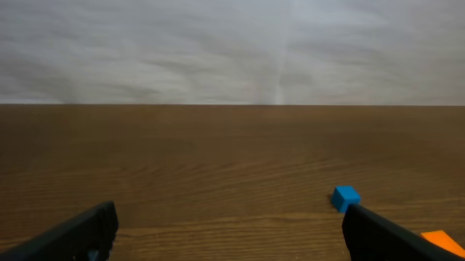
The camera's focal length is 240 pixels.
Q1. How far must I translate sideways so my jaws align with the cube at [346, 196]? Use meters.
A1. Right by 0.157 metres

Q2. how far in front of the tool tip is the cube at [346, 196], along the approach
Use meters.
A2. 0.196 metres

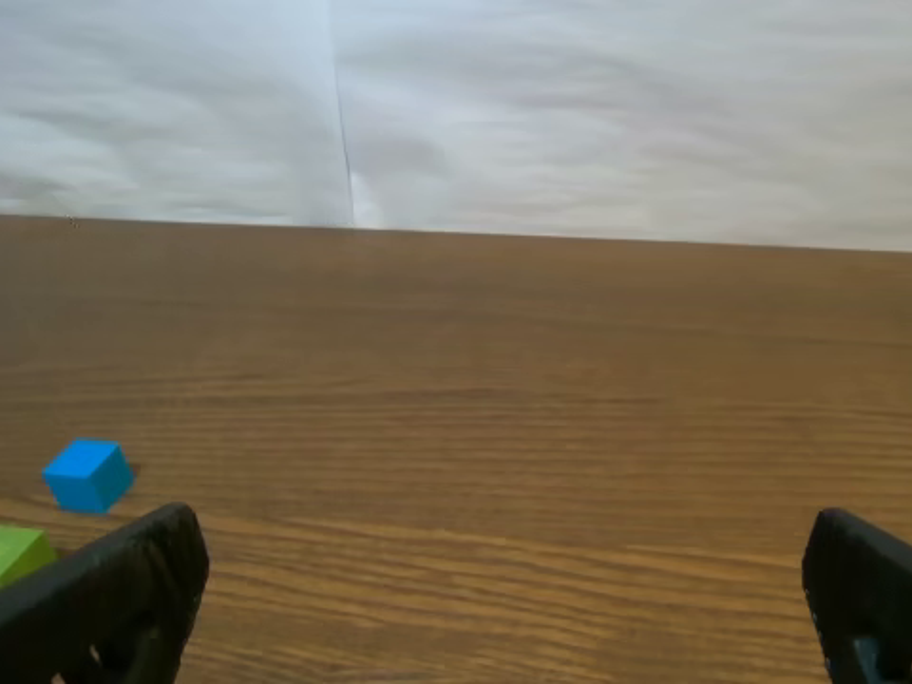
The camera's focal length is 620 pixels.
Q3. How far must I translate sideways so my jaws align with the blue cube at [90, 475]? Use meters.
A3. Left by 0.215 metres

Q4. how far in front of the tool tip is the blue cube at [90, 475], along the approach
Use meters.
A4. 0.171 metres

